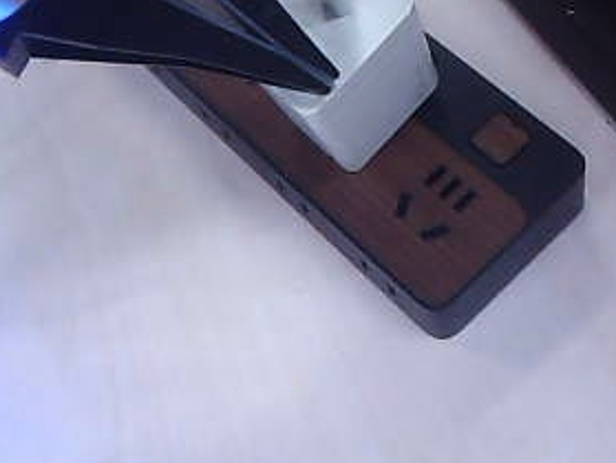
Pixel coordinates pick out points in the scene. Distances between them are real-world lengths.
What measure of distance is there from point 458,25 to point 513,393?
13.8 centimetres

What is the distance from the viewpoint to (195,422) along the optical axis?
13.48 inches

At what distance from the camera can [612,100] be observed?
34.0 centimetres

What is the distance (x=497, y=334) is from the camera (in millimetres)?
334

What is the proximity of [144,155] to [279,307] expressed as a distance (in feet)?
0.271

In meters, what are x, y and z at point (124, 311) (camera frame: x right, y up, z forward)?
(-0.066, -0.029, 0.361)

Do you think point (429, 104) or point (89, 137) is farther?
point (89, 137)

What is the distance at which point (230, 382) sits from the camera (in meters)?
0.345

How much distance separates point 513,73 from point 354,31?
0.101 meters

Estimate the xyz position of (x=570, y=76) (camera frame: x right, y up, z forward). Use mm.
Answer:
(93, 55, 360)

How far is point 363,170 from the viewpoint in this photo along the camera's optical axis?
328 millimetres

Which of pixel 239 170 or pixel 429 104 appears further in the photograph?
pixel 239 170

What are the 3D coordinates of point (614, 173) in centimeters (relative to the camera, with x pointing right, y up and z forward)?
(10.4, 2.0, 34.5)

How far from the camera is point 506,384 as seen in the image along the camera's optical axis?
1.075 ft

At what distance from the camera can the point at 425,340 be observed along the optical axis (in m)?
0.337

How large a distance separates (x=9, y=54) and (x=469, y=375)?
0.593 ft

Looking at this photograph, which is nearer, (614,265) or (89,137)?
(614,265)

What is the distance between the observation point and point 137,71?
0.396m

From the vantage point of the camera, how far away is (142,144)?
0.384 metres

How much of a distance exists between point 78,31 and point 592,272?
18.9 centimetres

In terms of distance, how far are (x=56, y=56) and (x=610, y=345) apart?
0.640ft
